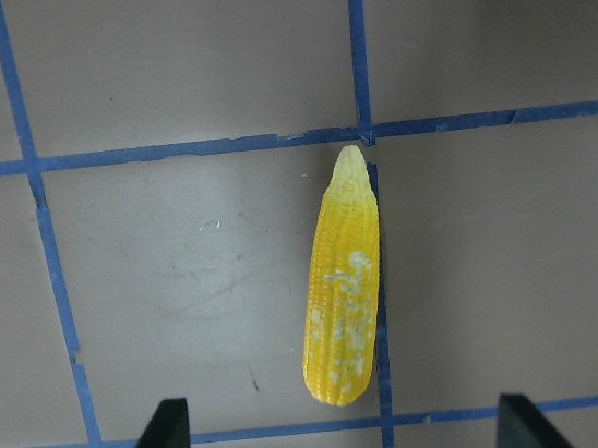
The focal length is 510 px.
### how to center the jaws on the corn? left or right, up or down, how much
Right: 1.6 centimeters, then up: 0.8 centimeters

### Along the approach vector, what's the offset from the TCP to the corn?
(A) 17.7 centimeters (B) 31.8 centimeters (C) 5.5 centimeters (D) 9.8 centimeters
(A) 17.7 centimeters

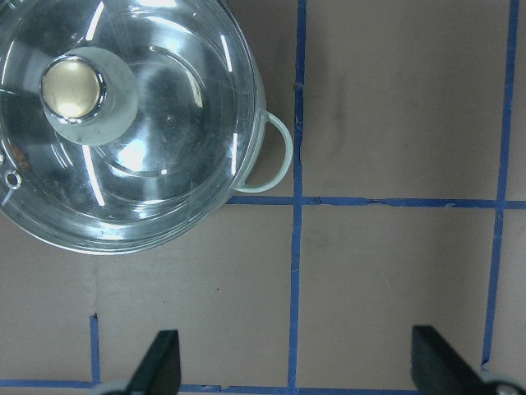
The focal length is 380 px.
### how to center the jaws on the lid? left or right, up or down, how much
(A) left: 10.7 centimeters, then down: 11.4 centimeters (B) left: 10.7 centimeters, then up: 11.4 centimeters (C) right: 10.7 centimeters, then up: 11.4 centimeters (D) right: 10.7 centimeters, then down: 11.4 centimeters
(B) left: 10.7 centimeters, then up: 11.4 centimeters

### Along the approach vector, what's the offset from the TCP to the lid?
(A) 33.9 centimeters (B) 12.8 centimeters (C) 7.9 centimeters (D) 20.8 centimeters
(B) 12.8 centimeters

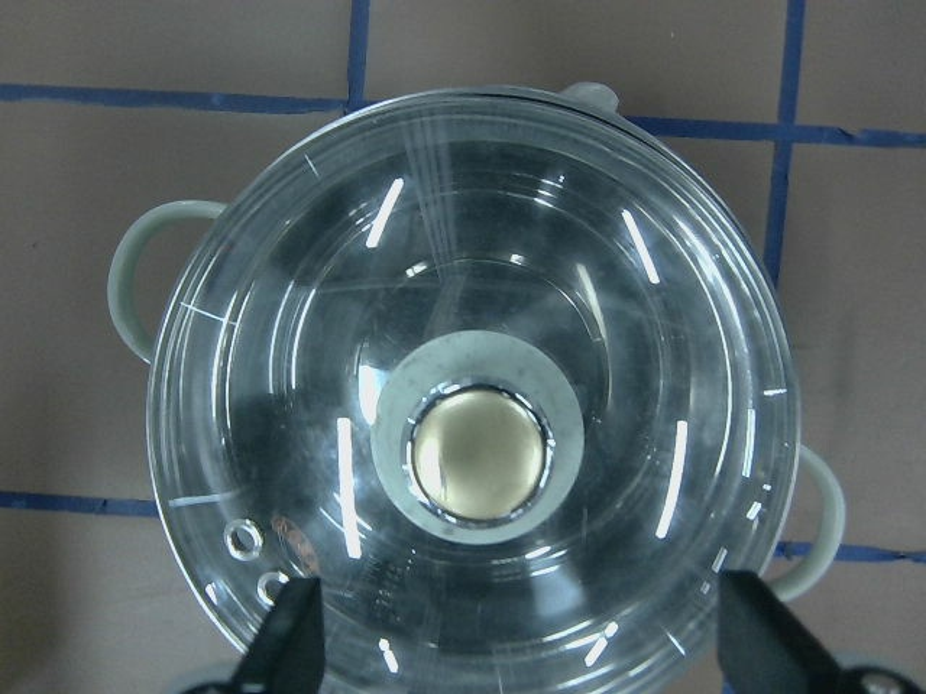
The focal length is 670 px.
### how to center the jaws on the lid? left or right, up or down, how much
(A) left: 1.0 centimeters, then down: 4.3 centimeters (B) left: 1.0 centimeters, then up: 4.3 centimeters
(B) left: 1.0 centimeters, then up: 4.3 centimeters

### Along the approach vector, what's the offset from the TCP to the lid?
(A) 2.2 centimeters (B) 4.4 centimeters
(B) 4.4 centimeters

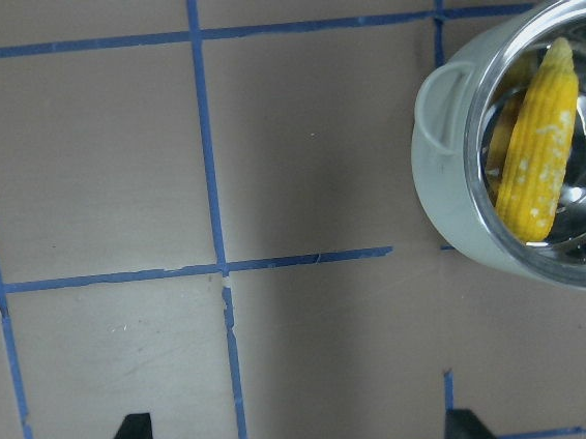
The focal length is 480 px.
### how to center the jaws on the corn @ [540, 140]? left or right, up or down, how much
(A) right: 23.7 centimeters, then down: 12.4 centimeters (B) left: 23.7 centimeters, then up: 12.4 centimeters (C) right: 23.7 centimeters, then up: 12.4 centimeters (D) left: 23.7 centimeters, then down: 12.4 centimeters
(C) right: 23.7 centimeters, then up: 12.4 centimeters

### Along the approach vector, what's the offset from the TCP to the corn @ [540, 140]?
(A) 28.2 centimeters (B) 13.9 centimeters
(A) 28.2 centimeters

